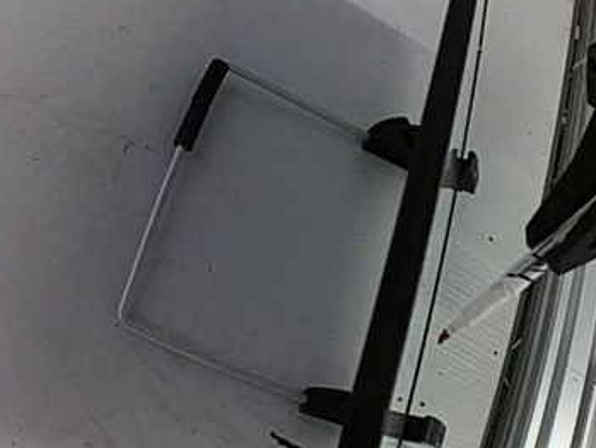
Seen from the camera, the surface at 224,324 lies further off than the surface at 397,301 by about 19 centimeters.
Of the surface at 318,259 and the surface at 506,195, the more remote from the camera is the surface at 506,195.
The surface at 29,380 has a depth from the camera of 23 centimeters.
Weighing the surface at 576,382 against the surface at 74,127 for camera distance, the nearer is the surface at 74,127.
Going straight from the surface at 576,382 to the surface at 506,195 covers 13 centimeters.
